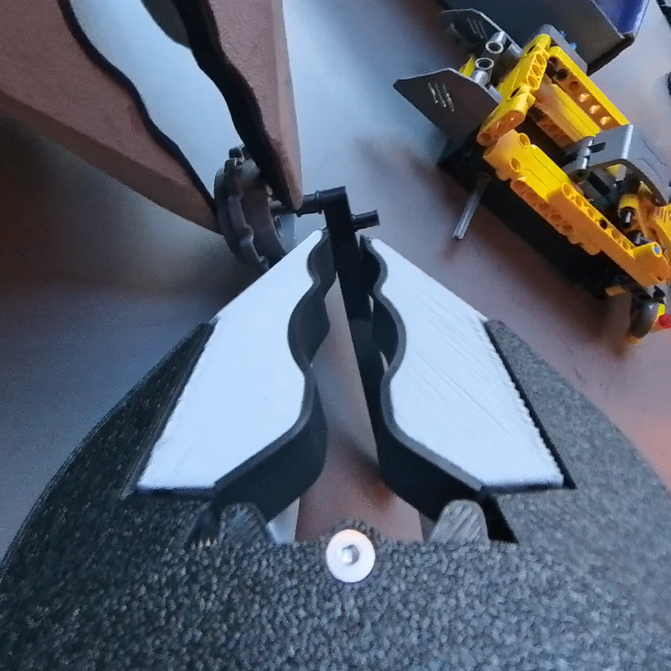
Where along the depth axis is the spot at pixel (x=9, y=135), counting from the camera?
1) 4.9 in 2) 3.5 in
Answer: 1
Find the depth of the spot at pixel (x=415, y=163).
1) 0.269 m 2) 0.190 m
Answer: 2
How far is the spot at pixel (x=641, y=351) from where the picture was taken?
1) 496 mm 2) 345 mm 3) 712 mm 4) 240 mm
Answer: 4
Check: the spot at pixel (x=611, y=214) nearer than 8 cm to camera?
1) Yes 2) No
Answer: 2
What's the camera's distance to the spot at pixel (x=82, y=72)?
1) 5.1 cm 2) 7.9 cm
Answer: 2
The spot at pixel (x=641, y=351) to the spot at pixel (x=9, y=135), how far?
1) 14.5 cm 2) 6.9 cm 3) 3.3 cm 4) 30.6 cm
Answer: 4
